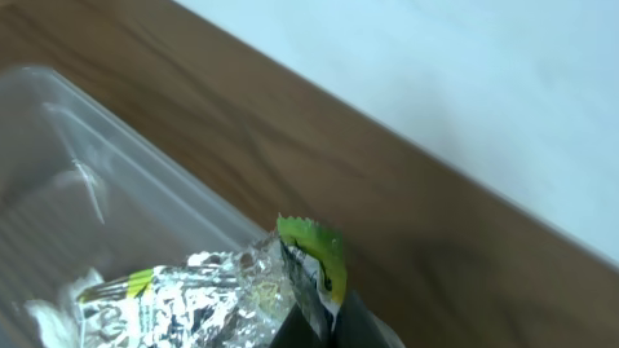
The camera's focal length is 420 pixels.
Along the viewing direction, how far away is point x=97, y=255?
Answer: 32.4 cm
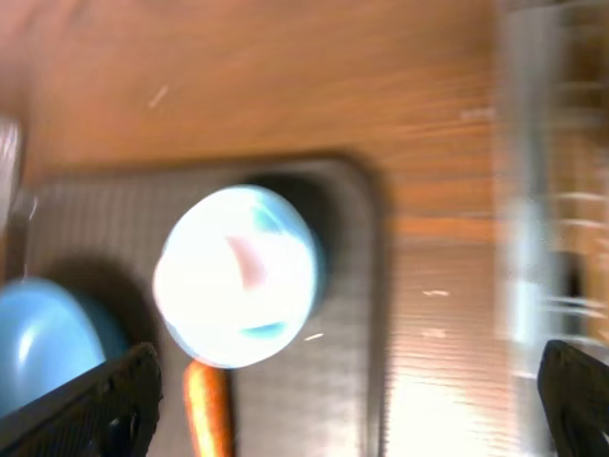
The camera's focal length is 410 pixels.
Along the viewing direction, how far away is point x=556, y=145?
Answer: 22.8 cm
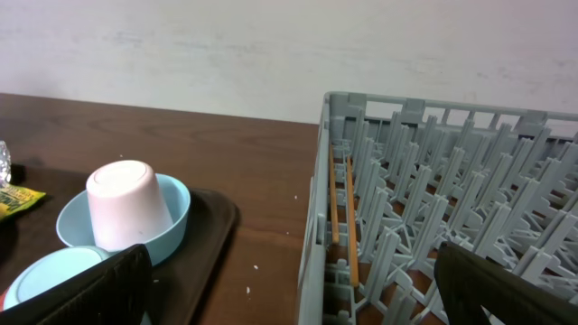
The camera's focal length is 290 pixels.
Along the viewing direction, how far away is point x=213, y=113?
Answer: 63.9 cm
